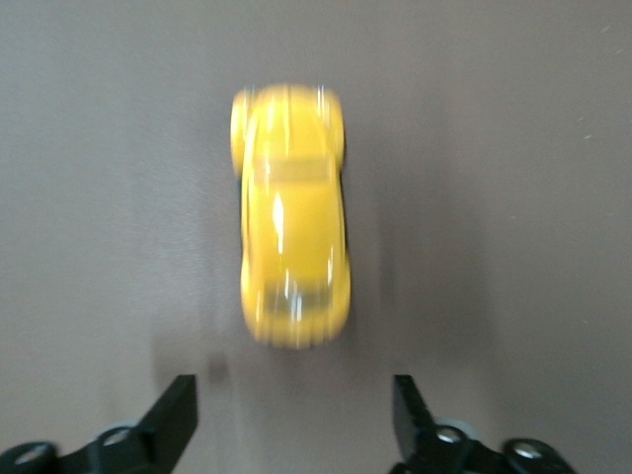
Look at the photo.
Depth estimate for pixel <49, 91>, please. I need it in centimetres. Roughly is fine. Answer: 17 centimetres
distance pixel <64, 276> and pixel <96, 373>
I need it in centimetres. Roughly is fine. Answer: 5 centimetres
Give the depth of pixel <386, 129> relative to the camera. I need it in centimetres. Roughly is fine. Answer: 18 centimetres
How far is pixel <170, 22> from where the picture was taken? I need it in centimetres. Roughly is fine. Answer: 17 centimetres
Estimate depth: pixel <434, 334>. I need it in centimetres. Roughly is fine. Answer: 19 centimetres
